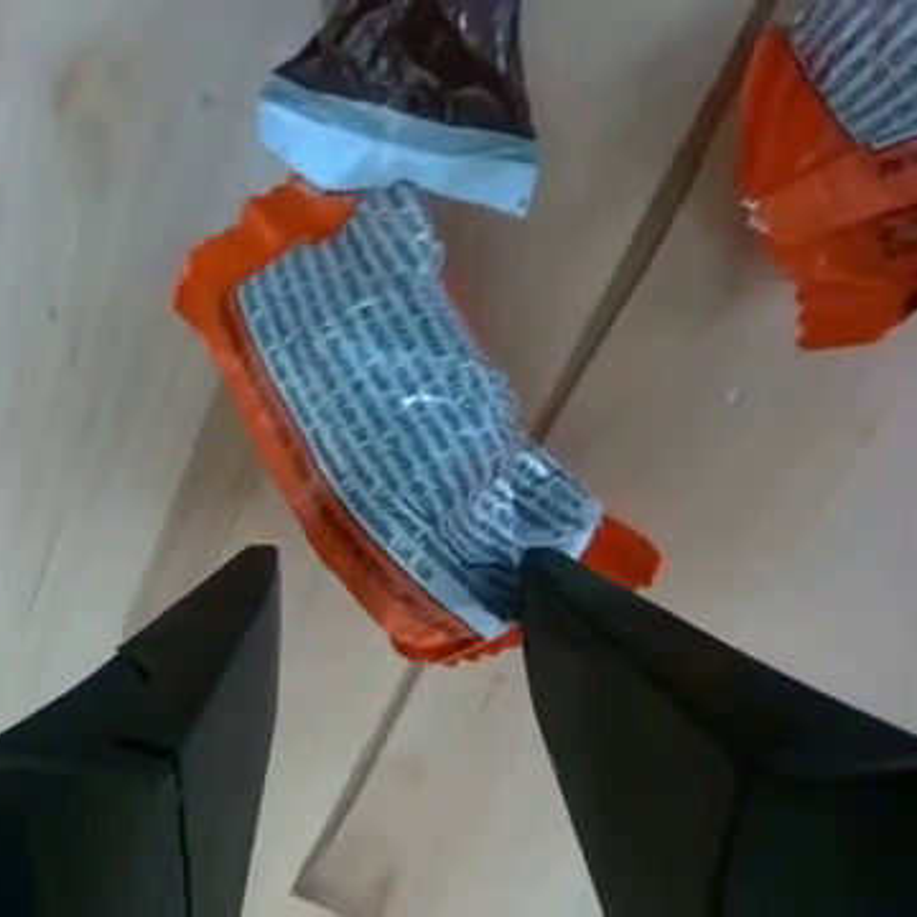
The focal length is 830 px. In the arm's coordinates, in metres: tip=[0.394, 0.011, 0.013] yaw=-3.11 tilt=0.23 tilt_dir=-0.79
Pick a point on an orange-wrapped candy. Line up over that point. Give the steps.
Orange-wrapped candy: pixel (385, 419)
Spot straight below the gripper: (420, 593)
Error right in the image ≈ -0.003 m
Error up in the image ≈ 0.025 m
Image right, in the arm's axes = (cos(yaw), sin(yaw)) = (cos(-3.11), sin(-3.11)) = (-1.000, -0.032)
Image up, in the arm's axes = (-sin(yaw), cos(yaw)) = (0.032, -1.000)
Move = error right * image right + error up * image up = -0.003 * (-1.000, -0.032) + 0.025 * (0.032, -1.000) = (0.004, -0.025) m
New position = tip + move = (0.394, 0.011) + (0.004, -0.025) = (0.398, -0.014) m
Length of the move = sqrt(0.004^2 + (-0.025)^2) = 0.025 m
Lined up before moving (within 0.02 m)? 0.025 >= 0.02, so no
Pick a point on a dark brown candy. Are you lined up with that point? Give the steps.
Dark brown candy: pixel (408, 75)
Spot straight below the gripper: (420, 593)
Error right in the image ≈ -0.001 m
Error up in the image ≈ 0.062 m
Image right, in the arm's axes = (cos(yaw), sin(yaw)) = (cos(-3.11), sin(-3.11)) = (-1.000, -0.032)
Image up, in the arm's axes = (-sin(yaw), cos(yaw)) = (0.032, -1.000)
Move = error right * image right + error up * image up = -0.001 * (-1.000, -0.032) + 0.062 * (0.032, -1.000) = (0.003, -0.062) m
New position = tip + move = (0.394, 0.011) + (0.003, -0.062) = (0.397, -0.051) m
Length of the move = sqrt(0.003^2 + (-0.062)^2) = 0.062 m
Lined up (within 0.02 m)? 0.062 >= 0.02, so no
